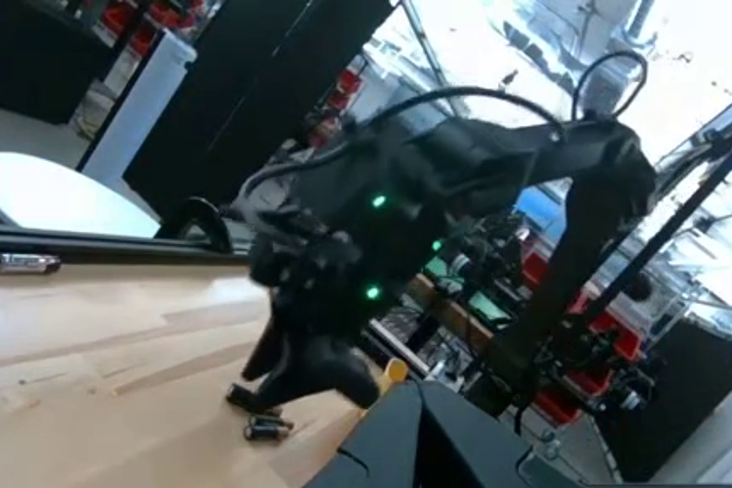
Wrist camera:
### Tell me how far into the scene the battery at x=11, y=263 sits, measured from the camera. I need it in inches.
15.6 inches.

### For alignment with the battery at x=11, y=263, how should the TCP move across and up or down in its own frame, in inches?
10.7 inches to the left, 1.8 inches down.

